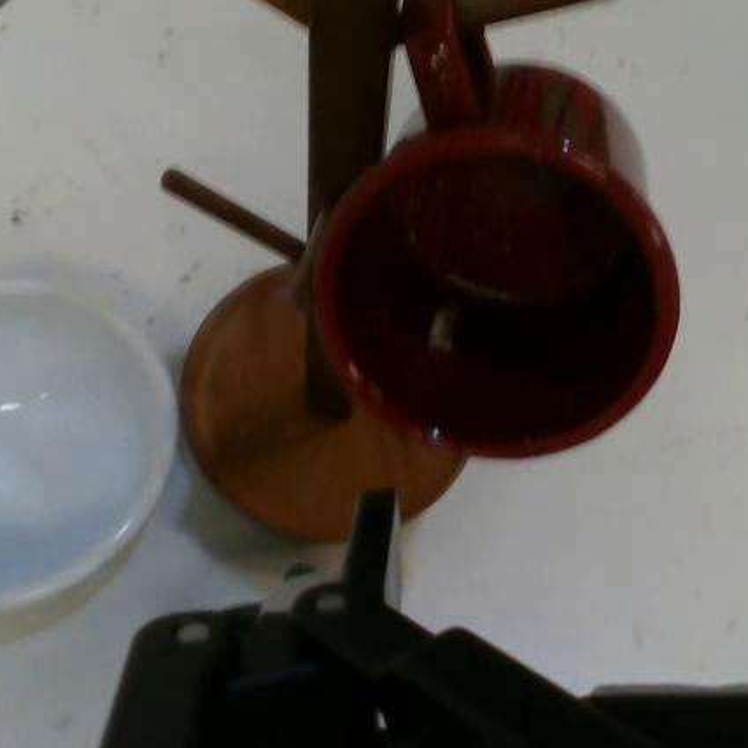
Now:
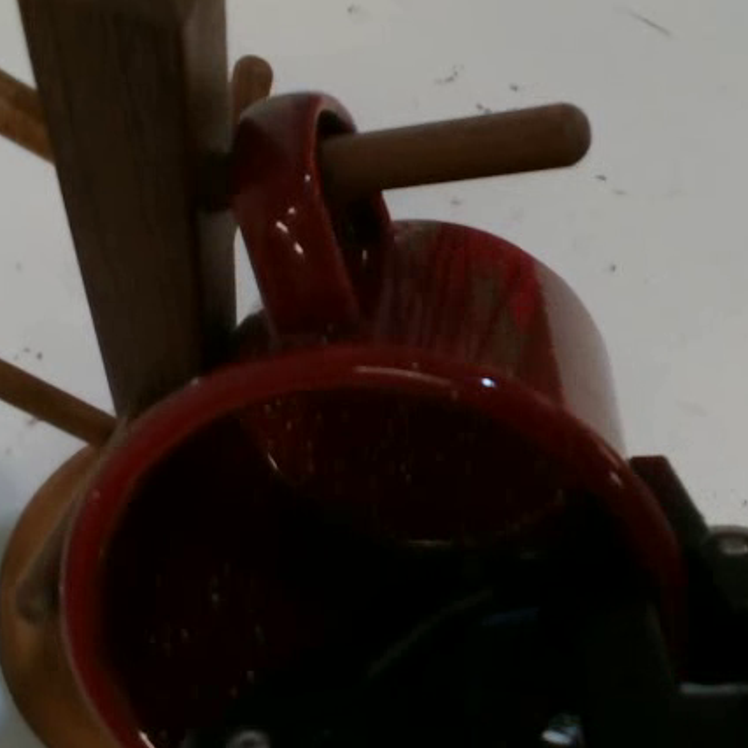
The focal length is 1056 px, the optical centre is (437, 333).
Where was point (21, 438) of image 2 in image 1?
[181, 289]
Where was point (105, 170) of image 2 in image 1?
[340, 23]
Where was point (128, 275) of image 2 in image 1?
[342, 95]
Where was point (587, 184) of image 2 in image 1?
[609, 68]
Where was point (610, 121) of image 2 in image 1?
[625, 14]
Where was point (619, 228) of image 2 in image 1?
[637, 102]
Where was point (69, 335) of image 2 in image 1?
hidden
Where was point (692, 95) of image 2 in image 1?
out of view
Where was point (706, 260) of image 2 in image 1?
[711, 123]
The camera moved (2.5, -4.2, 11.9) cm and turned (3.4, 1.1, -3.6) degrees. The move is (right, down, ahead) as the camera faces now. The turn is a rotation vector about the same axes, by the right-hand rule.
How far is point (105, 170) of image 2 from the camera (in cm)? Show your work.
In image 1: (340, 23)
Lens distortion: small
Corrected for the turn = (340, 23) rotated by (-3.4, -1.1, 3.6) degrees = (339, 83)
Parallax in x = 339 − 105 = 234 px
Pixels from centre = 339 − 437 = -98 px
Depth = (focal length × move right − pixels from centre × move ahead) ÷ parallax = (1056 × 2.5 − (-98) × 11.9) ÷ 234 = (2640 − (-1166.2)) ÷ 234 = 3806.2 ÷ 234 = 16.3 cm
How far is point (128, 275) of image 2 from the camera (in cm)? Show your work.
In image 1: (342, 95)
Lens distortion: small
Corrected for the turn = (342, 95) rotated by (-3.4, -1.1, 3.6) degrees = (336, 154)
Parallax in x = 336 − 128 = 208 px
Pixels from centre = 336 − 437 = -101 px
Depth = (focal length × move right − pixels from centre × move ahead) ÷ parallax = (1056 × 2.5 − (-101) × 11.9) ÷ 208 = (2640 − (-1201.9)) ÷ 208 = 3841.9 ÷ 208 = 18.5 cm
